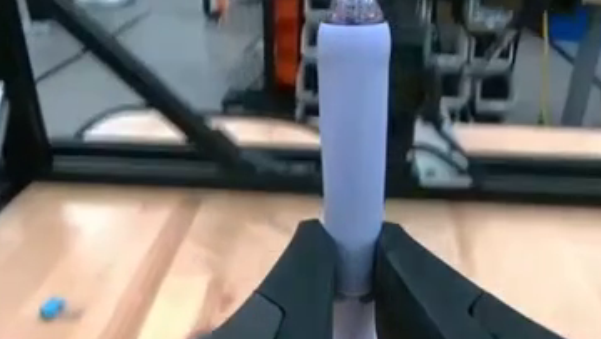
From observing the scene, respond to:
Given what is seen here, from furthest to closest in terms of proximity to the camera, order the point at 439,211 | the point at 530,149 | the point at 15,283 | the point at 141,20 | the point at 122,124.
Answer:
the point at 141,20 > the point at 122,124 > the point at 530,149 > the point at 439,211 > the point at 15,283

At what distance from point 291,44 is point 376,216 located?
2357mm

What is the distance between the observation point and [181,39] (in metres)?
3.95

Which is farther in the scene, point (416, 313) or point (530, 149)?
point (530, 149)

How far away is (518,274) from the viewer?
424 millimetres

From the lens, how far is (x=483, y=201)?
0.51m

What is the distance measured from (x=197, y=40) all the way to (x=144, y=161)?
3.51 meters

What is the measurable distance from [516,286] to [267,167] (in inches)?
9.53

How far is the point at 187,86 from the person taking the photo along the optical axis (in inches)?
120.28

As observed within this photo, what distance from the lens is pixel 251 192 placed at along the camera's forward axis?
1.740ft

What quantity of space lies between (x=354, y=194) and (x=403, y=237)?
1.5cm

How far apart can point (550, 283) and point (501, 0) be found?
0.833 ft

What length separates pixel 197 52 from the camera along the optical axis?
11.947 ft

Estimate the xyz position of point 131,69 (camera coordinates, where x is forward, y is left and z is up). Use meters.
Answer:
(0.479, 0.153, 0.091)

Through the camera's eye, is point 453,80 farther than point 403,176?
Yes

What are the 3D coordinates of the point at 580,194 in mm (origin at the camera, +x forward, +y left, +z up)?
(501, -260, -23)

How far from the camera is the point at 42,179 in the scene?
0.54 metres

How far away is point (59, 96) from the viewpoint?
2.95 meters

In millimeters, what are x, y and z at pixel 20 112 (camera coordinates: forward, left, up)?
(509, 269, 55)

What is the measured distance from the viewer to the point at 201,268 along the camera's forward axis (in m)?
0.43

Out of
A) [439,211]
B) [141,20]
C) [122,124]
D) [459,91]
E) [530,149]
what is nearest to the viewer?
[439,211]

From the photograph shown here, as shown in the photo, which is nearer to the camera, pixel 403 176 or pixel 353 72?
pixel 353 72

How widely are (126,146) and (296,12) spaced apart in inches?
72.91
